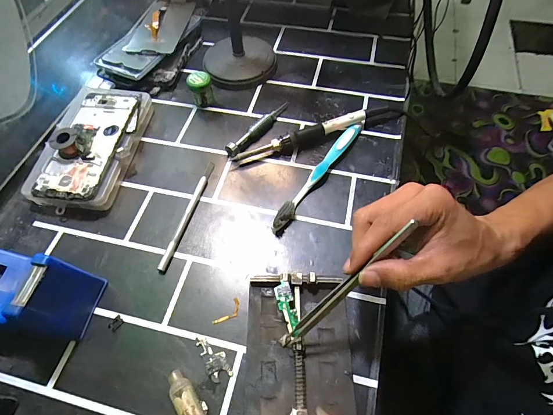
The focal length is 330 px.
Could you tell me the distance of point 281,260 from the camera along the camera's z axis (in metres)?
0.33

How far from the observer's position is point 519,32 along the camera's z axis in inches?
72.70

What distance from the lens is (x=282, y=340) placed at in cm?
28.0

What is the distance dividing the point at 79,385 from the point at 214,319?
0.12 m

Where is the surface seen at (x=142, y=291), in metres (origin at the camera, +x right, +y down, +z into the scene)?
(-0.132, 0.082, 0.320)

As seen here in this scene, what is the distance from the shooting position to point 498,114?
1497mm

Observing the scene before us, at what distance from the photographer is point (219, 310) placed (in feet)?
1.00

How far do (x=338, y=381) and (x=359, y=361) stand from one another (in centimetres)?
2.6

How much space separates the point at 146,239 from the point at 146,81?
0.24 metres

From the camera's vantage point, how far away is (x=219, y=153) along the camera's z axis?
0.41 meters

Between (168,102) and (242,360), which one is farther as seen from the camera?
(168,102)

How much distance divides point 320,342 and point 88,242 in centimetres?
26.1

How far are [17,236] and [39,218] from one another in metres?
0.03

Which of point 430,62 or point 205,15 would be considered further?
point 430,62

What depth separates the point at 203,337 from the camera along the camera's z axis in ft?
0.96

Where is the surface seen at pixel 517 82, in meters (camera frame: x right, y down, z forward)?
(1.183, -0.615, 1.603)

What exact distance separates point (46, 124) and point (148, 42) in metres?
0.18

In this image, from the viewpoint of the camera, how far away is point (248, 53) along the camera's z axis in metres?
0.47

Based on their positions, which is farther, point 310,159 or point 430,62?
point 430,62

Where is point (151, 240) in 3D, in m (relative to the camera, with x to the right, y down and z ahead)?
(-0.133, 0.036, 0.347)

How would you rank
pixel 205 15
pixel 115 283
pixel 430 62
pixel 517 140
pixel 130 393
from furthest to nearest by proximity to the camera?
1. pixel 517 140
2. pixel 430 62
3. pixel 205 15
4. pixel 115 283
5. pixel 130 393

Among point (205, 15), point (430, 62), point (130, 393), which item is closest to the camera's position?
point (130, 393)

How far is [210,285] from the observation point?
0.32 m
